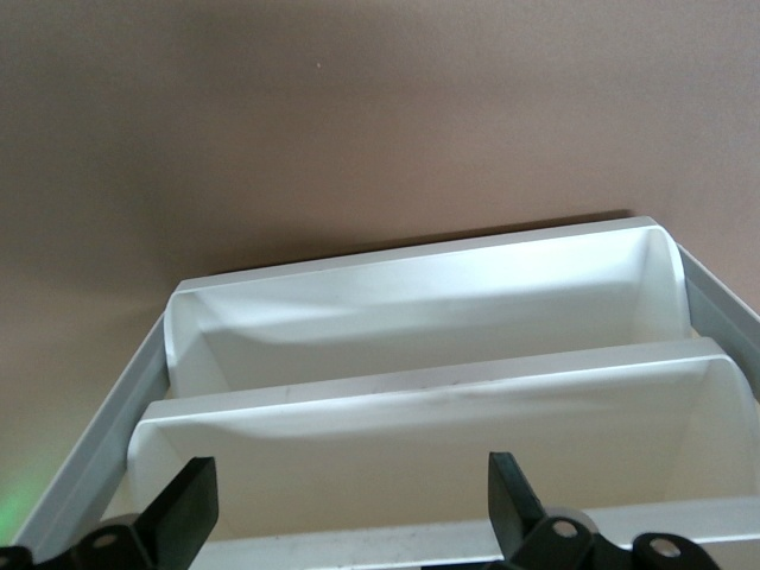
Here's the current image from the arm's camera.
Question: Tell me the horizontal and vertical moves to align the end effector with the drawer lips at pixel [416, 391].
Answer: 24 mm right, 18 mm up

